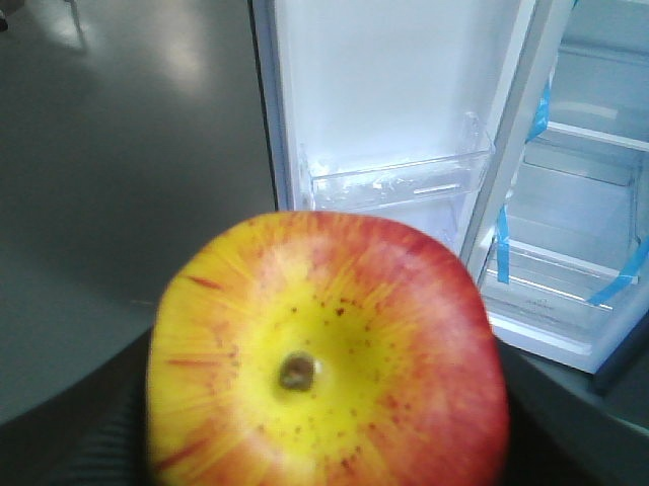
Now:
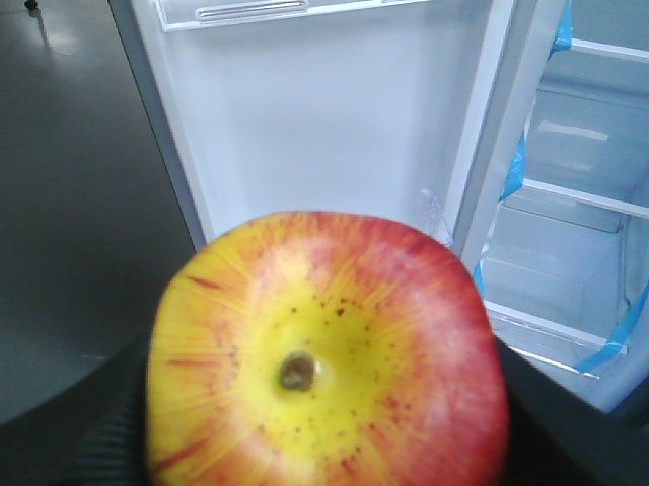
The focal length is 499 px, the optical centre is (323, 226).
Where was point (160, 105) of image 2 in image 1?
[268, 19]
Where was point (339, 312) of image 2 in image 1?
moved
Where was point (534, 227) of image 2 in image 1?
[553, 182]
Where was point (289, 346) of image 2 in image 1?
moved
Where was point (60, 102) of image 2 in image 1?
[97, 78]
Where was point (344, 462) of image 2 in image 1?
moved
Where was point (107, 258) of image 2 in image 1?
[151, 217]
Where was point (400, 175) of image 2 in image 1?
[449, 97]
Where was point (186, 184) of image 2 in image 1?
[278, 93]
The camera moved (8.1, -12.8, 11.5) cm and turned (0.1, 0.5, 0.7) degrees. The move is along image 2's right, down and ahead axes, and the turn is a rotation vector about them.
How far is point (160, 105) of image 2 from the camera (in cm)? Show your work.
In image 1: (268, 19)
Lens distortion: small
Corrected for the turn = (268, 19) rotated by (-0.1, -0.5, -0.7) degrees = (261, 21)
Disparity in x = 261 - 160 = 101 px
Pixels from centre = 261 - 323 = -62 px
Depth = (focal length * move right - pixels from centre * move ahead) / disparity = (499 * 8.1 - (-62) * 11.5) / 101 = (4041.9 - (-713)) / 101 = 4754.9 / 101 = 47.1 cm
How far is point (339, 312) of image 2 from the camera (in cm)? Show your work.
In image 1: it moved, so can't triangulate
Depth by eye ≈ 8.7 cm
